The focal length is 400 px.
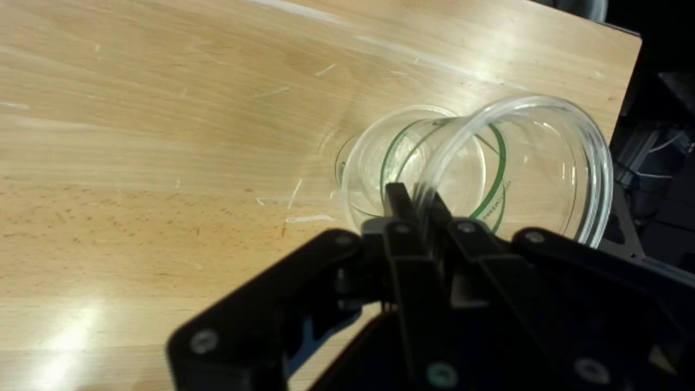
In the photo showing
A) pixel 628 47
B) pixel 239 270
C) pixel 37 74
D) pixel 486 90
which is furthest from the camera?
pixel 628 47

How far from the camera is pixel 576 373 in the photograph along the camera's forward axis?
66mm

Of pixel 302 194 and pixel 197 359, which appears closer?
pixel 197 359

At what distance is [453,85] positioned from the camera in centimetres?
34.8

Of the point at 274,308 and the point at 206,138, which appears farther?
the point at 206,138

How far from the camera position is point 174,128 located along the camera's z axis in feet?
0.94

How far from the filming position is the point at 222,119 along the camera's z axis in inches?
11.59

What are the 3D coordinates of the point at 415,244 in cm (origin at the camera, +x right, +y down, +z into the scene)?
(1.9, 1.3, 11.3)

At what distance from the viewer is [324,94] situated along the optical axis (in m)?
0.31

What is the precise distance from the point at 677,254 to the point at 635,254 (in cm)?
20.7

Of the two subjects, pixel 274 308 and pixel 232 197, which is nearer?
pixel 274 308

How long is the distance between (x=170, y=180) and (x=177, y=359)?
9.55 inches

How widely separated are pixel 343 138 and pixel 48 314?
10.07 inches

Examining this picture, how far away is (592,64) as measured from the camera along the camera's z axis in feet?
1.28

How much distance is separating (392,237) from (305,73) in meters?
0.22

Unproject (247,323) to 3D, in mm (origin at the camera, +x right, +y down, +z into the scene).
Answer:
(-22, 27, 85)

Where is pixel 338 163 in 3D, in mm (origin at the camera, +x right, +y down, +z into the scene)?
(-9, -29, 332)

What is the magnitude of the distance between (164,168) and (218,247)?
2.89 inches

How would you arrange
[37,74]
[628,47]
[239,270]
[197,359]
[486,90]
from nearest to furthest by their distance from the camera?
[197,359], [37,74], [239,270], [486,90], [628,47]

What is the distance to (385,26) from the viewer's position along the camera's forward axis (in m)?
0.32

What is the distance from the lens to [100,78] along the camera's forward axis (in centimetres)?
26.4

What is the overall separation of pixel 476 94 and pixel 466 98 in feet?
0.04

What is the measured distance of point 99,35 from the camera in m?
0.26
